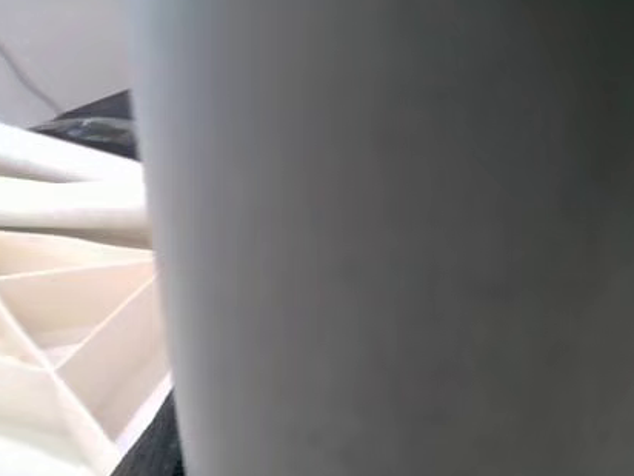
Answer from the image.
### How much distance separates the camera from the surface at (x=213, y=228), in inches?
2.3 inches

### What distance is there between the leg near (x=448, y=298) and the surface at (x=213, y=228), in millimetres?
23 millimetres

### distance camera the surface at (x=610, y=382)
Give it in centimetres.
5.3 centimetres

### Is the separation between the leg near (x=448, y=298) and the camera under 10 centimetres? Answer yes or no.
Yes

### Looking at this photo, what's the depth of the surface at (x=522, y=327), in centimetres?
5.3 centimetres

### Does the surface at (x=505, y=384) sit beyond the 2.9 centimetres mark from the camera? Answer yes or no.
Yes

